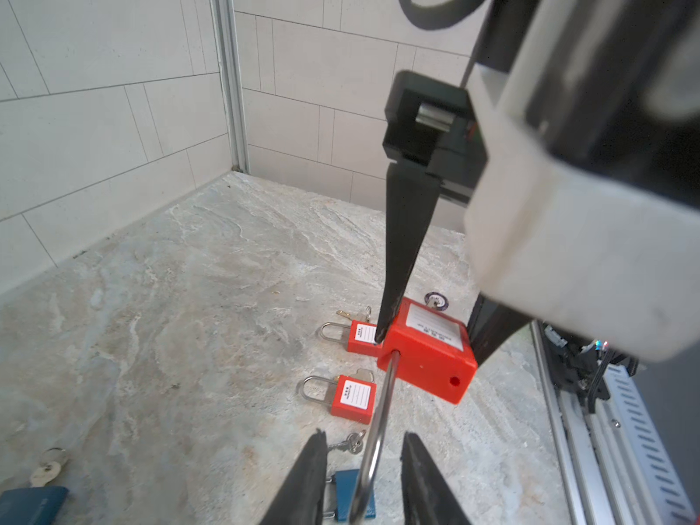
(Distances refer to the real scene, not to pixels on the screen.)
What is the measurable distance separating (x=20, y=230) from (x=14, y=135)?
119 millimetres

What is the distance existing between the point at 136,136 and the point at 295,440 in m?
0.574

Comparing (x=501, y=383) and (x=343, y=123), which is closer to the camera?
(x=501, y=383)

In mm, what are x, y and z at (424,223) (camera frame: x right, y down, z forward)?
(29, -14, 112)

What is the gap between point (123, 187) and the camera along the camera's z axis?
1.842 feet

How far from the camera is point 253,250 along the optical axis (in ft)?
1.778

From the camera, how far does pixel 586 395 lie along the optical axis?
0.362 meters

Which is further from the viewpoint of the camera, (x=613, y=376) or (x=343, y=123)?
(x=343, y=123)

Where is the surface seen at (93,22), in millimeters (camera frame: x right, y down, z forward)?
(-373, -329, 466)

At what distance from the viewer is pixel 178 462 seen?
278 millimetres

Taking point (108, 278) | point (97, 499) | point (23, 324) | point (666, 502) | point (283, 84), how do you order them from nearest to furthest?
point (97, 499) → point (666, 502) → point (23, 324) → point (108, 278) → point (283, 84)

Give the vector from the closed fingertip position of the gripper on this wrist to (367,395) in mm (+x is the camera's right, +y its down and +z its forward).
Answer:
(17, 86, 236)

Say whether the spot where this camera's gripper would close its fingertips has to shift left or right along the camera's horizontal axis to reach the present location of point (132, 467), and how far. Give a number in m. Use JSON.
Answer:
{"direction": "left", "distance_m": 0.205}

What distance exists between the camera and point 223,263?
0.508 metres

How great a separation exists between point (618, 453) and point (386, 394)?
16.10 inches

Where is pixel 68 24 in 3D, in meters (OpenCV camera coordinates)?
(-0.386, -0.307, 0.441)

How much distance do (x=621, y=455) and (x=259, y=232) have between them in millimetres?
623

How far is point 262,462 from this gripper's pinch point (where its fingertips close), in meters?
0.248

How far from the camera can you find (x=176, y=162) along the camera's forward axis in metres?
0.655

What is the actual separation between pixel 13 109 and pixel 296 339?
1.494 feet

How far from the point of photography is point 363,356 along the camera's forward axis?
391mm

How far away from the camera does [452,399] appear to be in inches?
4.64

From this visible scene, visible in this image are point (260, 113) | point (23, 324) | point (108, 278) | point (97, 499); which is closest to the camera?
point (97, 499)

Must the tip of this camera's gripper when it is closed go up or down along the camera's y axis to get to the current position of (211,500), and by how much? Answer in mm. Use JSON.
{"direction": "down", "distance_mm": 143}

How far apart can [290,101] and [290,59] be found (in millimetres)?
78

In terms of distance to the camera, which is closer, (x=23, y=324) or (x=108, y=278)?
(x=23, y=324)

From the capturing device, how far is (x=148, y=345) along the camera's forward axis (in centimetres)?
37.4
